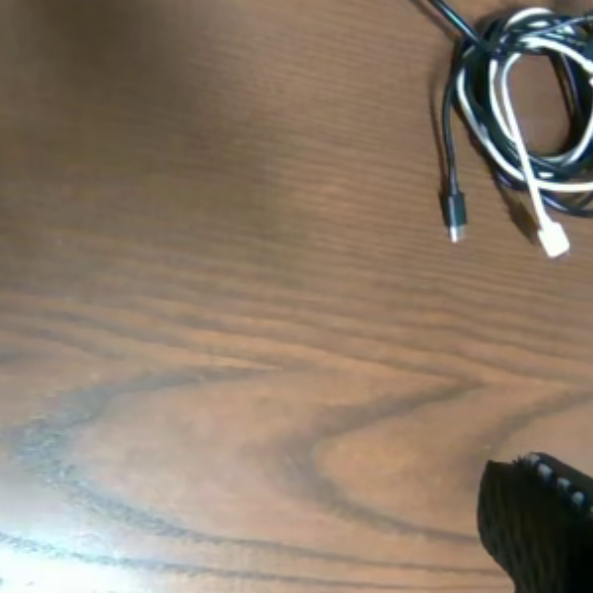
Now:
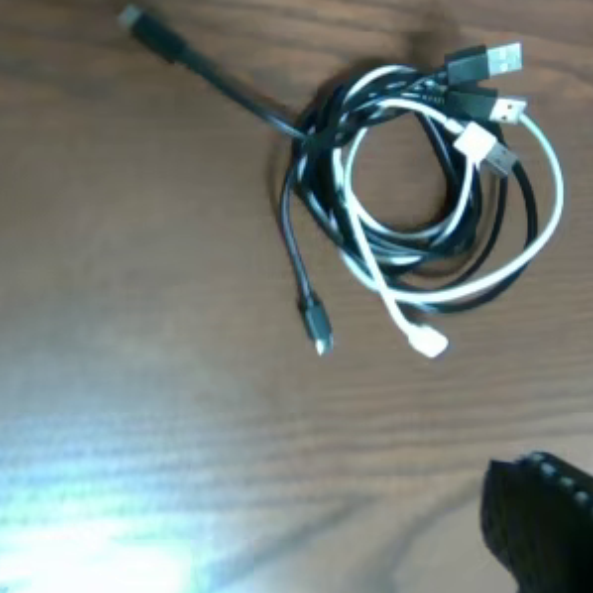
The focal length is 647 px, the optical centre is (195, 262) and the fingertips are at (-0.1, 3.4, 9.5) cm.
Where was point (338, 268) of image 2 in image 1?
[477, 170]
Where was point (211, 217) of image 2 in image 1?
[380, 100]
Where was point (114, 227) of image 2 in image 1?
[301, 87]
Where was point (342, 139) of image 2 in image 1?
[500, 54]
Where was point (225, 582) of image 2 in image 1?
[348, 426]
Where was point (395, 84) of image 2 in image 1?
[545, 23]
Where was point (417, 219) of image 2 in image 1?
[542, 148]
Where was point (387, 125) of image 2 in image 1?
[530, 61]
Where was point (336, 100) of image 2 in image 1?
[497, 26]
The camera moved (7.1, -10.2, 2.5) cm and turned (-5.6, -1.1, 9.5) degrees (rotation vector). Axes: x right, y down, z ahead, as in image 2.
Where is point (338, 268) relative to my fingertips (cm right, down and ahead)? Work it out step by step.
Match in image 1: (477, 170)
Lens distortion: small
Without the rotation = (477, 170) rotated by (5.6, 1.1, -9.5) degrees = (473, 55)
Parallax in y = 55 - 268 = -213 px
Pixels from centre = 55 - 262 = -207 px
Depth = (focal length * move down - pixels from centre * move ahead) / parallax = (647 * (-10.2) - (-207) * 2.5) / (-213) = (-6599.4 - (-517.5)) / (-213) = -6081.9 / (-213) = 28.6 cm
Right of the camera = (x - centre x) * depth / focal length = (338 - 195) * 28.6 / 647 = 6.3 cm
Down from the camera = (y - centre y) * depth / focal length = (268 - 262) * 28.6 / 647 = 0.3 cm
From the fingertips = (right, down, depth) - fingertips = (6.3, 0.3, 28.6) - (-0.1, 3.4, 9.5) = (6.4, -3.1, 19.1) cm
Is that point where the fingertips would close? no
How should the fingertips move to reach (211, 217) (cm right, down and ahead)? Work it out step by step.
Match in image 1: (380, 100)
Lens distortion: small
Without the rotation = (380, 100) rotated by (5.6, 1.1, -9.5) degrees = (364, -1)
Parallax in y = -1 - 217 = -218 px
Pixels from centre = -1 - 262 = -263 px
Depth = (focal length * move down - pixels from centre * move ahead) / parallax = (647 * (-10.2) - (-263) * 2.5) / (-218) = (-6599.4 - (-657.5)) / (-218) = -5941.9 / (-218) = 27.3 cm
Right of the camera = (x - centre x) * depth / focal length = (211 - 195) * 27.3 / 647 = 0.7 cm
Down from the camera = (y - centre y) * depth / focal length = (217 - 262) * 27.3 / 647 = -1.9 cm
From the fingertips = (right, down, depth) - fingertips = (0.7, -1.9, 27.3) - (-0.1, 3.4, 9.5) = (0.8, -5.3, 17.8) cm
Is that point where the fingertips would close? no
